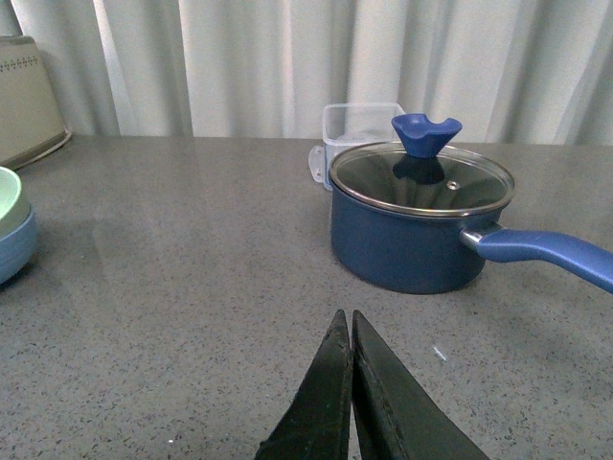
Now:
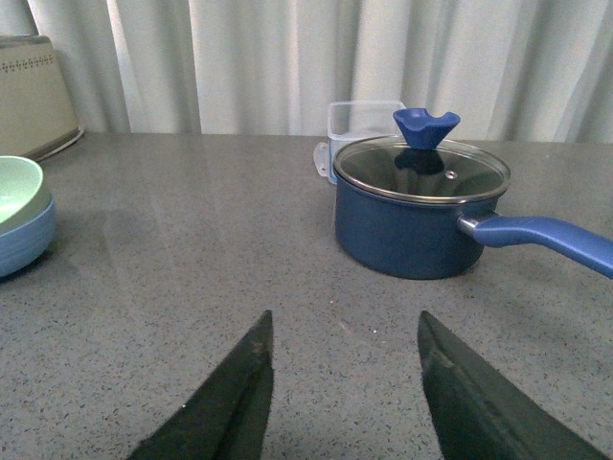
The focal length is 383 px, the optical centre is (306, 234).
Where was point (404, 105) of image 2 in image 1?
[402, 109]
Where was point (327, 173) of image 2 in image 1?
[322, 179]
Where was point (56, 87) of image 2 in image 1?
[42, 89]
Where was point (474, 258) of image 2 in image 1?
[477, 271]
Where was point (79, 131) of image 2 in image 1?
[67, 135]
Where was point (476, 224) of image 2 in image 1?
[480, 238]
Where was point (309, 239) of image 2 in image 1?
[304, 249]
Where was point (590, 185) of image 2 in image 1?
[592, 190]
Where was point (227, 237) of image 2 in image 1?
[218, 248]
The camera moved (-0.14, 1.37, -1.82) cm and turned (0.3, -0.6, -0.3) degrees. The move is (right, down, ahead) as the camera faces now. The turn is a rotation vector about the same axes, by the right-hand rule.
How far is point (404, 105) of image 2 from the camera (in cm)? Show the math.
Same point in image 1: (402, 109)
Lens distortion: small
Without the rotation = (402, 109) rotated by (-0.3, 0.6, 0.3) degrees = (407, 111)
Shift in y = 111 - 105 = 6 px, too small to triangulate
Estimated depth ~ 71.2 cm
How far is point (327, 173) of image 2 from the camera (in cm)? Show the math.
Same point in image 1: (322, 179)
Lens distortion: small
Without the rotation = (322, 179) rotated by (-0.3, 0.6, 0.3) degrees = (326, 181)
Shift in y = 181 - 173 = 8 px, too small to triangulate
Estimated depth ~ 58.7 cm
